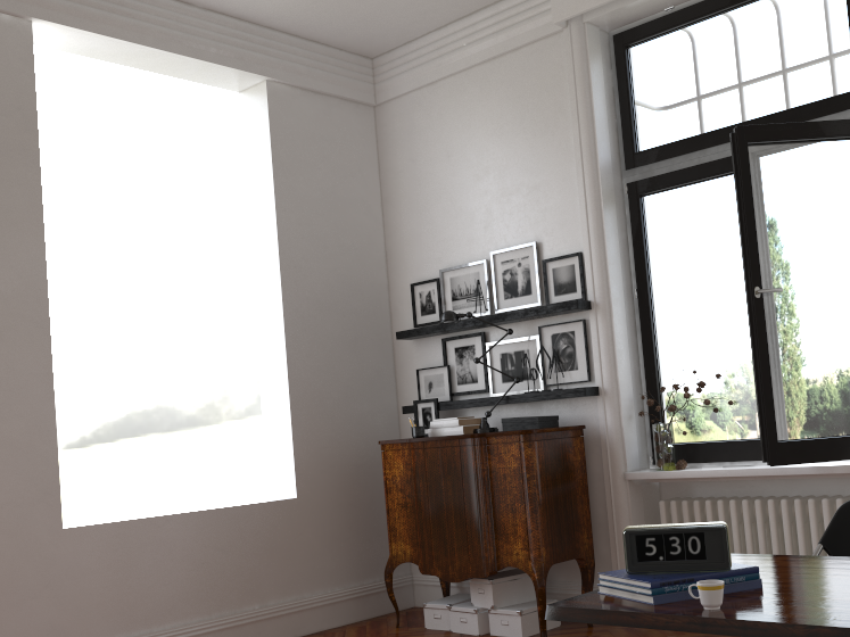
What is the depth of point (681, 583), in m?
2.74
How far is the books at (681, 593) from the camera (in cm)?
276.5
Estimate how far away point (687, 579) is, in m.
2.74
